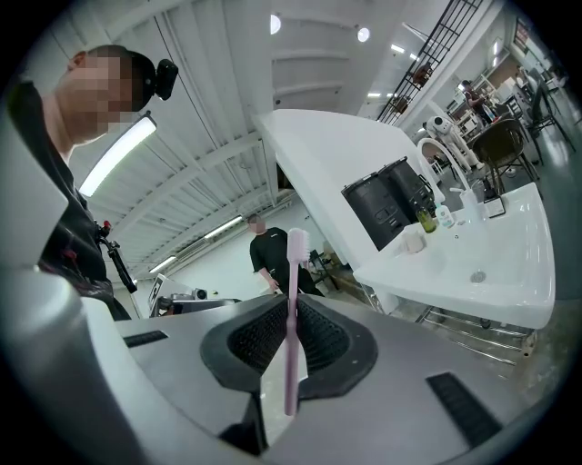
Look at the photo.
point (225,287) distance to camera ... 3.99 m.
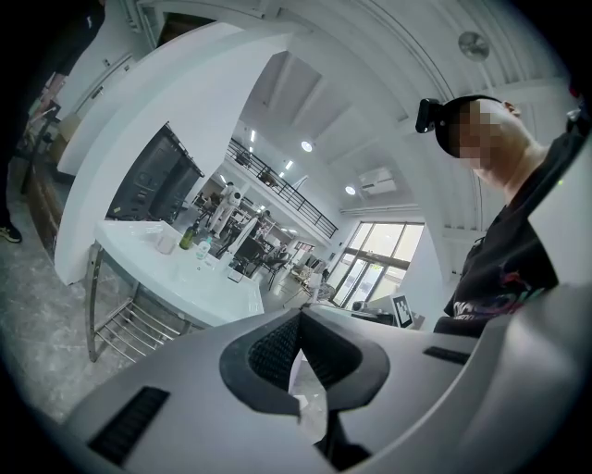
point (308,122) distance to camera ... 4.67 m.
